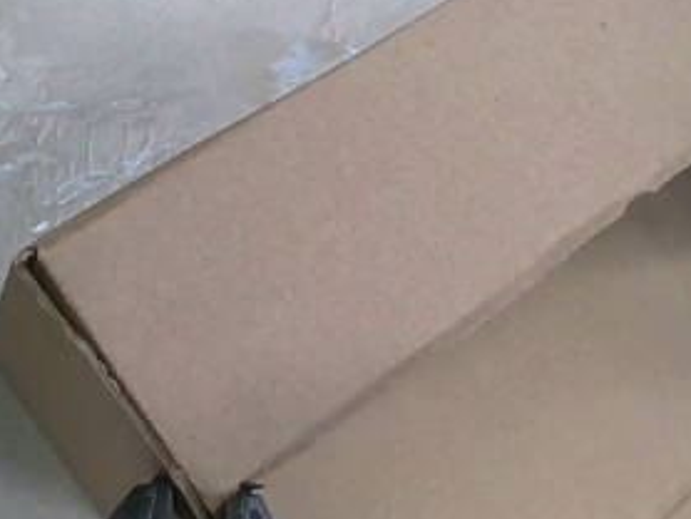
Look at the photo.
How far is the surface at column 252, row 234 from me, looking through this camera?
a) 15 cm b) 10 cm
a
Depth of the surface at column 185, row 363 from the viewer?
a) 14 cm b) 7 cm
a
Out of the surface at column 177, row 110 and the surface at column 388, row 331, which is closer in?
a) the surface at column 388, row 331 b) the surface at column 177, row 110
a
